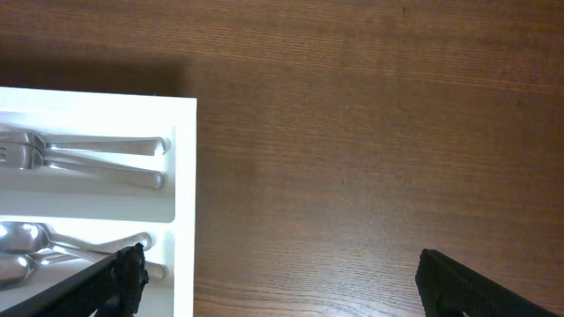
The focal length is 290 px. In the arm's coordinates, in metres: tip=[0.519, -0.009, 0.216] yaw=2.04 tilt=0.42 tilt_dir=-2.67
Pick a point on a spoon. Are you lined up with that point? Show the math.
Spoon: at (24, 238)
Going straight down, the gripper lands at: (280, 188)
Gap right in the picture ≈ -0.271 m
Gap up in the picture ≈ -0.052 m
Picture right, in the arm's axes = (cos(yaw), sin(yaw)) = (cos(2.04), sin(2.04)) = (-0.452, 0.892)
Picture up, in the arm's axes = (-sin(yaw), cos(yaw)) = (-0.892, -0.452)
Move = gap right × picture right + gap up × picture up = -0.271 × (-0.452, 0.892) + (-0.052) × (-0.892, -0.452) = (0.169, -0.218) m
Target = tip + move = (0.519, -0.009) + (0.169, -0.218) = (0.688, -0.227) m
Distance to move = √(0.169² + (-0.218)²) = 0.276 m
Lined up (within 0.02 m)? 0.276 ≥ 0.02, so no
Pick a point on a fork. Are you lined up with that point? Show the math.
Fork: at (20, 157)
Going straight down, the gripper lands at: (280, 188)
Gap right in the picture ≈ -0.272 m
Gap up in the picture ≈ 0.034 m
Picture right, in the arm's axes = (cos(yaw), sin(yaw)) = (cos(2.04), sin(2.04)) = (-0.452, 0.892)
Picture up, in the arm's axes = (-sin(yaw), cos(yaw)) = (-0.892, -0.452)
Move = gap right × picture right + gap up × picture up = -0.272 × (-0.452, 0.892) + 0.034 × (-0.892, -0.452) = (0.093, -0.258) m
Target = tip + move = (0.519, -0.009) + (0.093, -0.258) = (0.612, -0.267) m
Distance to move = √(0.093² + (-0.258)²) = 0.274 m
Lined up (within 0.02 m)? 0.274 ≥ 0.02, so no
